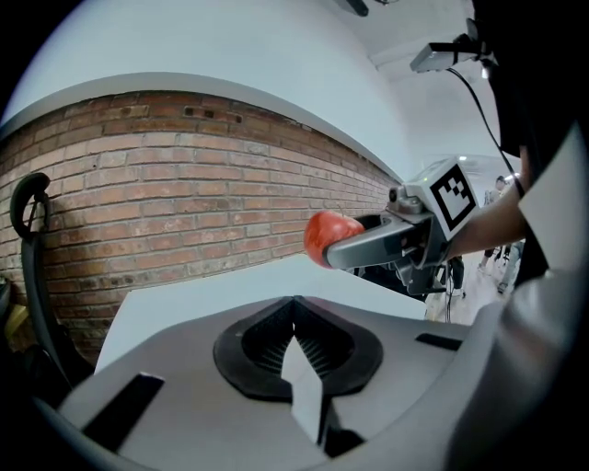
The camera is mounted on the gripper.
(1) Depth reading at the red apple at (324,237)? (in mm) No need to be exact.
Solution: Looks like 150 mm.
(2) Depth reading at the spot at (240,258)? (in mm) No need to be exact.
Solution: Looks like 569 mm.
(3) Depth reading at the spot at (323,158)? (in mm) No need to be exact.
Solution: Looks like 770 mm.
